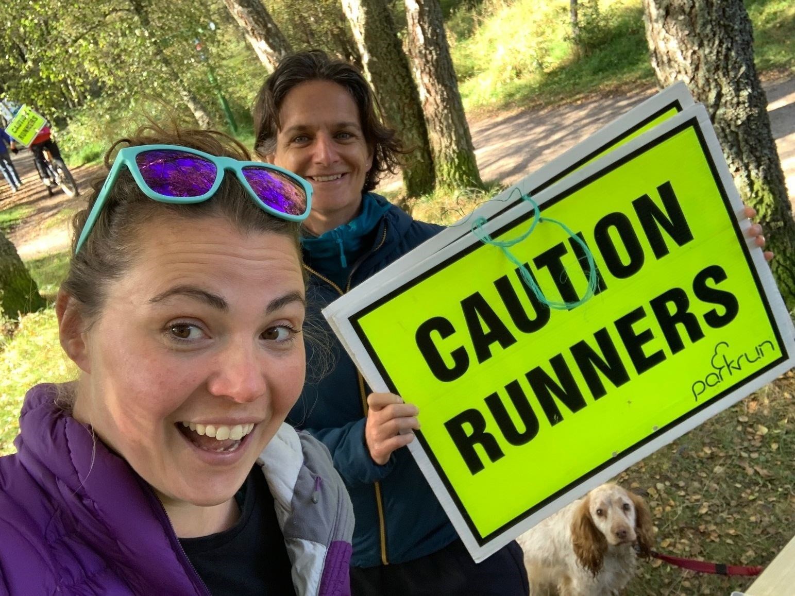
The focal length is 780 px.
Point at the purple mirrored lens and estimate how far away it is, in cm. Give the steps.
Position in the image: (176, 172)
Opposite edges: (135, 162), (215, 180)
Size in pixels = sqrt((215 - 135)^2 + (180 - 162)^2) = 82 px
Real size ≈ 5.5 cm
Depth = focal length * real size / size in pixels = 780 * 5.5 / 82 = 52.3 cm
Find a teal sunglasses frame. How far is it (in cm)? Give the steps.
Position in the image: (219, 175)
Opposite edges: (100, 189), (308, 183)
Size in pixels = sqrt((308 - 100)^2 + (189 - 183)^2) = 208 px
Real size ≈ 13.8 cm
Depth = focal length * real size / size in pixels = 780 * 13.8 / 208 = 51.8 cm
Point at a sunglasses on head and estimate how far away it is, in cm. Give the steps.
Position in the image: (202, 181)
Opposite edges: (108, 176), (310, 187)
Size in pixels = sqrt((310 - 108)^2 + (187 - 176)^2) = 202 px
Real size ≈ 13.7 cm
Depth = focal length * real size / size in pixels = 780 * 13.7 / 202 = 52.9 cm
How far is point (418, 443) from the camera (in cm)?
66.1
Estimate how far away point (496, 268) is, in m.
0.652
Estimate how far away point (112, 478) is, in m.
0.485
